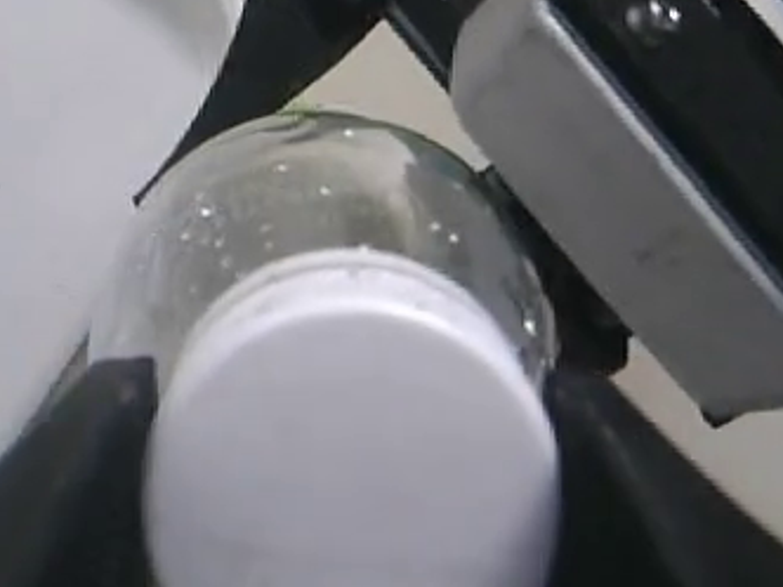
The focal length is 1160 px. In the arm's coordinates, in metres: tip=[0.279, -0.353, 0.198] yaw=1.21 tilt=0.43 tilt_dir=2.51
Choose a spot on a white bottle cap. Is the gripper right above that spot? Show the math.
White bottle cap: pixel (354, 503)
Where the gripper would land: (260, 291)
Error right in the image ≈ -0.003 m
Error up in the image ≈ 0.000 m
Image right, in the arm's axes = (cos(yaw), sin(yaw)) = (cos(1.21), sin(1.21)) = (0.353, 0.936)
Image up, in the arm's axes = (-sin(yaw), cos(yaw)) = (-0.936, 0.353)
Move = error right × image right + error up × image up = -0.003 × (0.353, 0.936) + 0.000 × (-0.936, 0.353) = (-0.001, -0.003) m
Target = tip + move = (0.279, -0.353) + (-0.001, -0.003) = (0.278, -0.356) m
Length of the move = √((-0.001)² + (-0.003)²) = 0.003 m
Lined up (within 0.02 m)? 0.003 < 0.02, so yes
